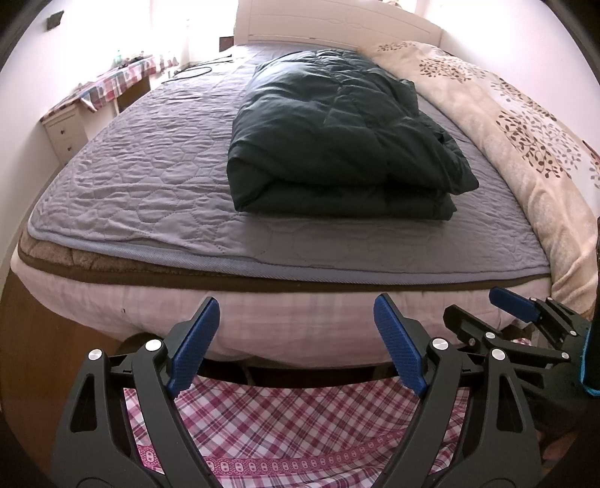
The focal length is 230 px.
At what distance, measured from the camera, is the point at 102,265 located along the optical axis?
0.583 ft

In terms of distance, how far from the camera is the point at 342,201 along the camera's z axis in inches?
8.49

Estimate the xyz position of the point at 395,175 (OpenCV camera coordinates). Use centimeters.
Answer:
(9.2, -6.0, 19.3)

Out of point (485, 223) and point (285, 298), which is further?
point (485, 223)

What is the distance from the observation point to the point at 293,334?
184mm

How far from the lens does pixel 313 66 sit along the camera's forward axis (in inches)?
8.57

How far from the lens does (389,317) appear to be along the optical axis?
0.315 ft

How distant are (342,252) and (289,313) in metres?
0.076

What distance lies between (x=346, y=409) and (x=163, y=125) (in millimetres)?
536

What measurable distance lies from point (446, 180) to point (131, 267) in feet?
1.081

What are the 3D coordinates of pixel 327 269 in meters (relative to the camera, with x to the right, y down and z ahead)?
(0.028, 0.027, 0.205)

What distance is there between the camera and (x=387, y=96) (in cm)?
19.3

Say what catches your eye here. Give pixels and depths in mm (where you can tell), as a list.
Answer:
- pink plaid cloth [293, 424]: 177 mm
- dark green puffy coat [337, 127]: 173 mm
- checked cover [93, 98]
- grey quilted bed cover [142, 165]: 271 mm
- white headboard [337, 26]

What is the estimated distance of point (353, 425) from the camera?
0.188 meters

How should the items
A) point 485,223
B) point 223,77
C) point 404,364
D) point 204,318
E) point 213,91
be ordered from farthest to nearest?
point 223,77 > point 213,91 > point 485,223 > point 204,318 > point 404,364

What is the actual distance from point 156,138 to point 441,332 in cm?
49.9

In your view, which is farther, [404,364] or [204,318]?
[204,318]

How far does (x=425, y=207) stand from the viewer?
0.228 metres
